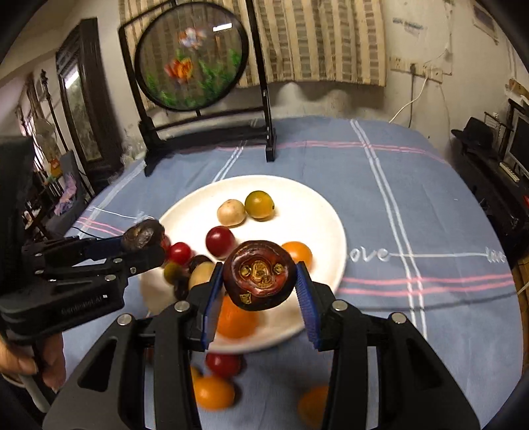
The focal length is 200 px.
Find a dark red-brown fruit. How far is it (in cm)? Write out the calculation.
Position in the image: (260, 275)
Opposite edges: (222, 277), (296, 273)
Size in pixels = √((296 − 222)² + (277 − 273)²) = 74 px
True size ≈ 4.0 cm
Depth = focal length × true size / size in pixels = 200 × 4.0 / 74 = 10.8 cm
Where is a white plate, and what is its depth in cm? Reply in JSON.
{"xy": [305, 217], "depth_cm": 26.8}
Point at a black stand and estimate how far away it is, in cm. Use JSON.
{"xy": [158, 148], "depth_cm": 51.3}
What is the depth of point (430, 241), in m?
0.20
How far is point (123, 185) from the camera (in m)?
0.45
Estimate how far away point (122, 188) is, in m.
0.45
